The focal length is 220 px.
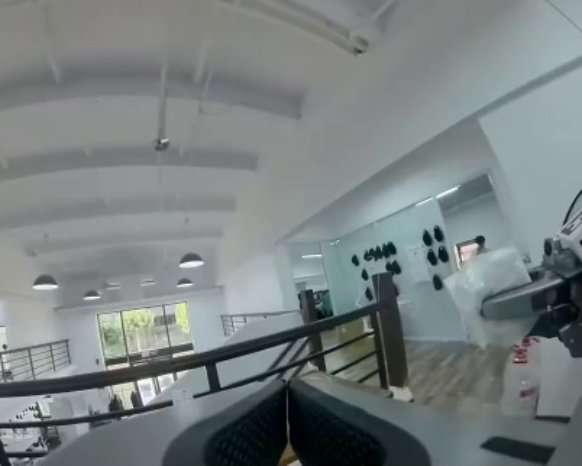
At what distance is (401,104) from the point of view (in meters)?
1.738

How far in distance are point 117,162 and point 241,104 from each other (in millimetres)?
2058

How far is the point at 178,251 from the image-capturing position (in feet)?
20.503

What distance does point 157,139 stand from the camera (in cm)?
190.7

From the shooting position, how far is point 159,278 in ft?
19.826

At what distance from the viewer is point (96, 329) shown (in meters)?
5.001

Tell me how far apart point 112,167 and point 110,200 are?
4.291 ft

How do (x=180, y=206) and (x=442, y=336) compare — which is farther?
(x=180, y=206)

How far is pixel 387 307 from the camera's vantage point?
1.826m

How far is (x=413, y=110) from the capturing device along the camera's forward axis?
1.659 m

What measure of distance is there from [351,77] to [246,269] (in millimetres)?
4330

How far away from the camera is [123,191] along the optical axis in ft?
11.800

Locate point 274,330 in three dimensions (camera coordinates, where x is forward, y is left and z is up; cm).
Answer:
(268.5, 21.8, -128.6)

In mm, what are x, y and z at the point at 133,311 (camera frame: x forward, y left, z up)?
(5537, 4873, -2266)

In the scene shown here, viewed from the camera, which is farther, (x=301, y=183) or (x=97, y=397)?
(x=97, y=397)

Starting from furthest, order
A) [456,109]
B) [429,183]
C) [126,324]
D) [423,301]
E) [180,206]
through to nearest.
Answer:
[126,324] → [180,206] → [423,301] → [429,183] → [456,109]

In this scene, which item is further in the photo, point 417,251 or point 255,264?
point 255,264

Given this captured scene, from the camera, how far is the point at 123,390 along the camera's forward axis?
17.054 ft

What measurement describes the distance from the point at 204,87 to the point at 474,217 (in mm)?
5310

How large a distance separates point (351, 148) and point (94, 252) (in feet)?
21.318

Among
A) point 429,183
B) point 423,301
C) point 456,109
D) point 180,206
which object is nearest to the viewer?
point 456,109

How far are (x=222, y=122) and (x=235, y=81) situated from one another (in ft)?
2.354

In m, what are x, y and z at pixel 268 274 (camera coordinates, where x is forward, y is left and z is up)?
(4.306, 0.450, -0.820)
